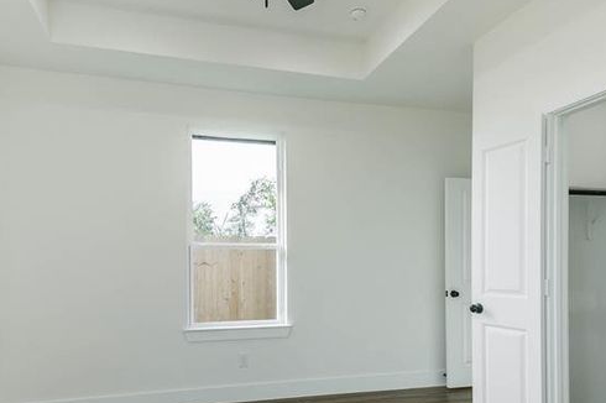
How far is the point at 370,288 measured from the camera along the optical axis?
4454 mm

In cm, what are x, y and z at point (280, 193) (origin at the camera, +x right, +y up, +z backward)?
(-22, 5, -435)

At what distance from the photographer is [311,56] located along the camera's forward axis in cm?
392

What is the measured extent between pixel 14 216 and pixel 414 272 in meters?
3.59

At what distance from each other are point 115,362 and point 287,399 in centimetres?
153

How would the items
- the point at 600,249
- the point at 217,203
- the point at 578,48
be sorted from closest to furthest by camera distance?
the point at 578,48, the point at 600,249, the point at 217,203

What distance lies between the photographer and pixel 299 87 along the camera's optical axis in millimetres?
4160

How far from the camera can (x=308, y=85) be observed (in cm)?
414

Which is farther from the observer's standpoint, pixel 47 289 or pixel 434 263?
pixel 434 263

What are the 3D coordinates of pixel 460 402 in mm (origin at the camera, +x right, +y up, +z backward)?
(1395, -1793, -3977)

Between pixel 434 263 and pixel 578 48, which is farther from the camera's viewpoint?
pixel 434 263

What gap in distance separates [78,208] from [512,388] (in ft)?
11.3

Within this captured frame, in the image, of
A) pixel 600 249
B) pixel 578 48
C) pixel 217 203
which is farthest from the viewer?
pixel 217 203

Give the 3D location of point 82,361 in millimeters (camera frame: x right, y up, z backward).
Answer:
(-1799, -1307, -3542)

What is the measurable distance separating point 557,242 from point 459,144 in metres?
2.36

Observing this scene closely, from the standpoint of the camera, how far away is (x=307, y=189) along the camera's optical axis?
14.4 ft

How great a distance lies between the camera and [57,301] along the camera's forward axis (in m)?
3.56

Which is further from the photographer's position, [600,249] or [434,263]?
[434,263]

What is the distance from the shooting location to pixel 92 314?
363 centimetres

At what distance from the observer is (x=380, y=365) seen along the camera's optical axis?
172 inches

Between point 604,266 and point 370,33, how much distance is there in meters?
2.49

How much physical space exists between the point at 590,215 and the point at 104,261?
12.3 ft

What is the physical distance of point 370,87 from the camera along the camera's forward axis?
13.9 ft
